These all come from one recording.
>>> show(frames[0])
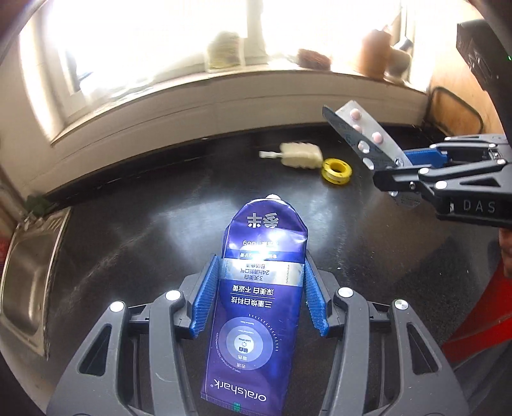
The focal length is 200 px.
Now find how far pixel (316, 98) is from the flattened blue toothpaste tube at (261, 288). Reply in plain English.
It's about 0.433m.
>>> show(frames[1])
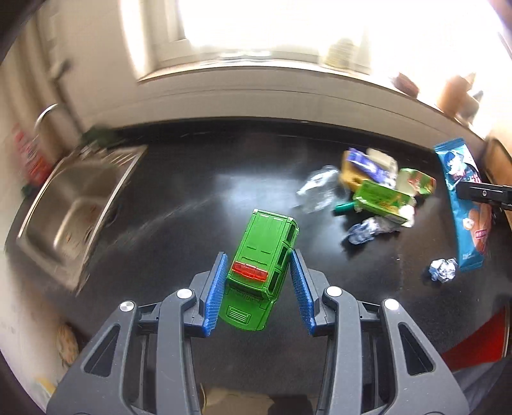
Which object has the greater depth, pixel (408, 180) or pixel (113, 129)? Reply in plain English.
Pixel (113, 129) is deeper.
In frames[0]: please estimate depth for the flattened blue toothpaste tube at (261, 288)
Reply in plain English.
0.097m.
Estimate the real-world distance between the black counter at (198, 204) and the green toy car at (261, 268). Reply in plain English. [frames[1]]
roughly 0.284m
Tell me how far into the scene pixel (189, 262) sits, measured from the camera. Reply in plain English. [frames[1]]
0.288m.
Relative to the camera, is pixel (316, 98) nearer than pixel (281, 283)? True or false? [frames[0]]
False
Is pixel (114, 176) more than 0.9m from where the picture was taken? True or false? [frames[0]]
False
